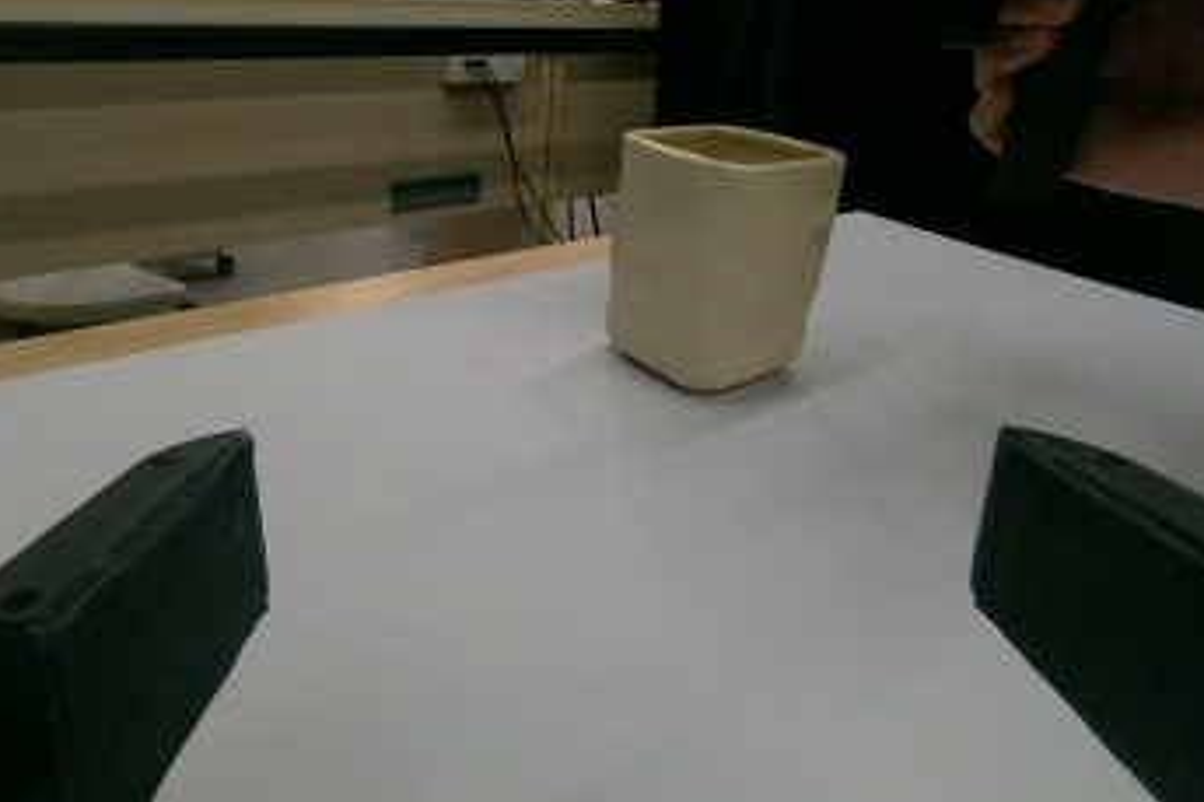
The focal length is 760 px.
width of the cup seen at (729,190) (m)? 0.10 meters
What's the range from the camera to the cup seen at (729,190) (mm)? 308 millimeters
